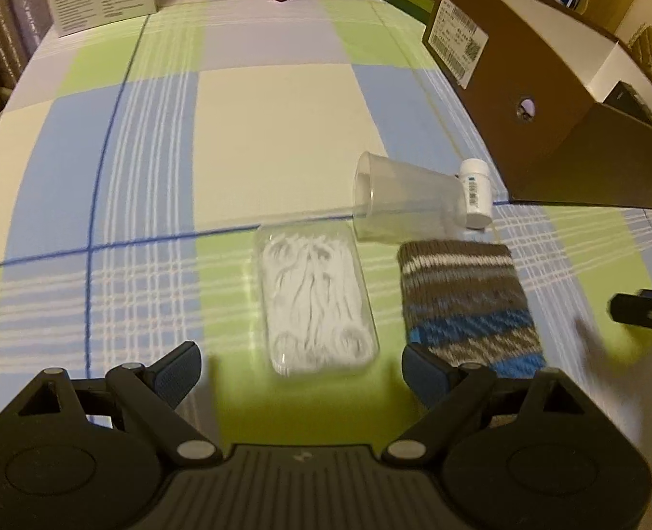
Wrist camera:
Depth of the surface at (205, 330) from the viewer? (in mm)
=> about 191 millimeters
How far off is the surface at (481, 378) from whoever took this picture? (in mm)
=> about 93 millimeters
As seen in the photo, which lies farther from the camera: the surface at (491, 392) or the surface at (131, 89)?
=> the surface at (131, 89)
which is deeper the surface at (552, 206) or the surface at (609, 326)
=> the surface at (552, 206)
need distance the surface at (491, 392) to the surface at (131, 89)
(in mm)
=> about 337 millimeters
